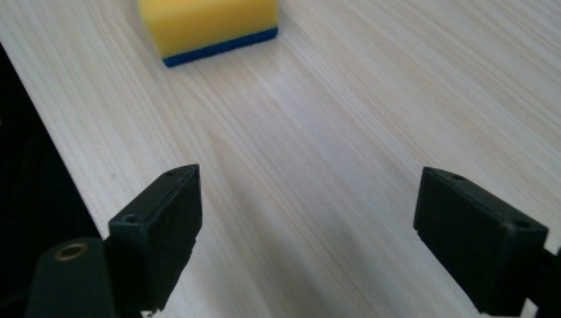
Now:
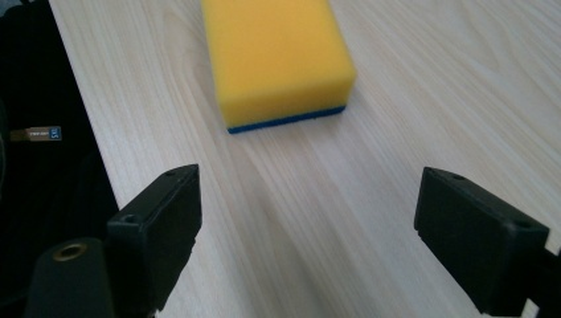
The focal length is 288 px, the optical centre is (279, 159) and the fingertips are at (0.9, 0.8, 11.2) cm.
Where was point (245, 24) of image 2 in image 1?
out of view
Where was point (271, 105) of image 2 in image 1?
[201, 27]
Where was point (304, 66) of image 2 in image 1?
out of view
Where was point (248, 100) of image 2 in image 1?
[174, 18]
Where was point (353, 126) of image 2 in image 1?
[294, 55]
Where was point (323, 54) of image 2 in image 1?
out of view
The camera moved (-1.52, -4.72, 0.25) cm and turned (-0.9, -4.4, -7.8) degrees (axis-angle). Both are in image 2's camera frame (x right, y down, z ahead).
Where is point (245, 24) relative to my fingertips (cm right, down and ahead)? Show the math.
Same point in image 1: out of view, so can't triangulate
Depth by eye: about 14.8 cm
Right of the camera = (x - centre x) * depth / focal length = (245 - 279) * 14.8 / 288 = -1.7 cm
Down from the camera = (y - centre y) * depth / focal length = (24 - 159) * 14.8 / 288 = -6.9 cm
From the fingertips = (right, down, depth) - fingertips = (-1.7, -6.9, 14.8) - (0.9, 0.8, 11.2) = (-2.6, -7.7, 3.6) cm
Between the fingers? no
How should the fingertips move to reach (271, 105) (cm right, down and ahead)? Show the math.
Same point in image 1: (201, 27)
Lens distortion: small
Corrected for the turn = (201, 27) rotated by (0.9, 4.4, 7.8) degrees = (242, 16)
Disparity in y = 16 - 105 = -89 px
Pixels from centre = 16 - 159 = -143 px
Depth = (focal length * move down - pixels from centre * move ahead) / disparity = (288 * (-4.72) - (-143) * 0.25) / (-89) = (-1359.36 - (-35.75)) / (-89) = -1323.61 / (-89) = 14.9 cm
Right of the camera = (x - centre x) * depth / focal length = (271 - 279) * 14.9 / 288 = -0.4 cm
Down from the camera = (y - centre y) * depth / focal length = (105 - 159) * 14.9 / 288 = -2.8 cm
From the fingertips = (right, down, depth) - fingertips = (-0.4, -2.8, 14.9) - (0.9, 0.8, 11.2) = (-1.3, -3.6, 3.7) cm
Between the fingers? no
